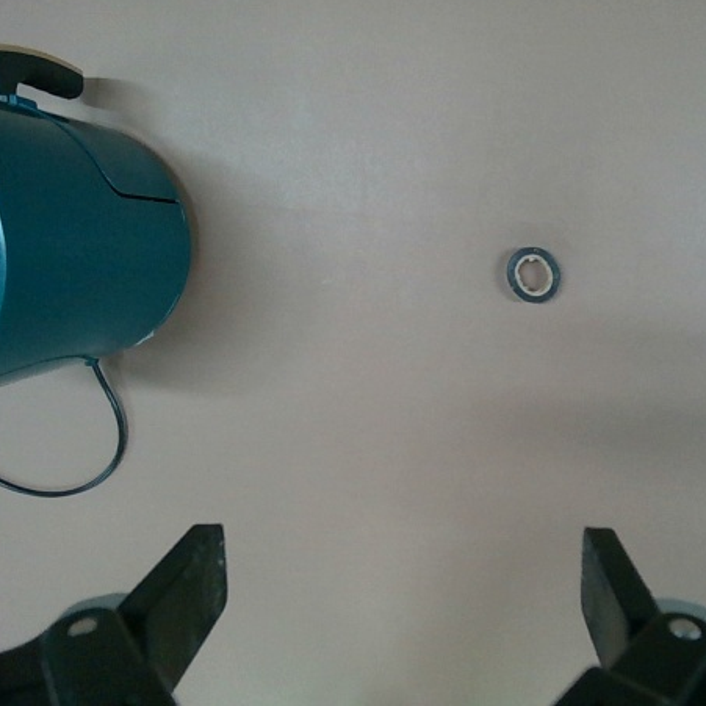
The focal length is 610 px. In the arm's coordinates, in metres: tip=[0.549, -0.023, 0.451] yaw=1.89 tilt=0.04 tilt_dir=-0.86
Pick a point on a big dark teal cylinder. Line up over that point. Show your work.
Big dark teal cylinder: at (46, 237)
Where the gripper would land: (450, 351)
Error right in the picture ≈ -0.264 m
Error up in the picture ≈ 0.108 m
Picture right, in the arm's axes = (cos(yaw), sin(yaw)) = (cos(1.89), sin(1.89)) = (-0.314, 0.949)
Picture up, in the arm's axes = (-sin(yaw), cos(yaw)) = (-0.949, -0.314)
Move = error right × picture right + error up × picture up = -0.264 × (-0.314, 0.949) + 0.108 × (-0.949, -0.314) = (-0.020, -0.284) m
New position = tip + move = (0.549, -0.023) + (-0.020, -0.284) = (0.529, -0.307) m
Length of the move = √((-0.020)² + (-0.284)²) = 0.285 m
Already lined up (within 0.02 m)? 0.285 ≥ 0.02, so no
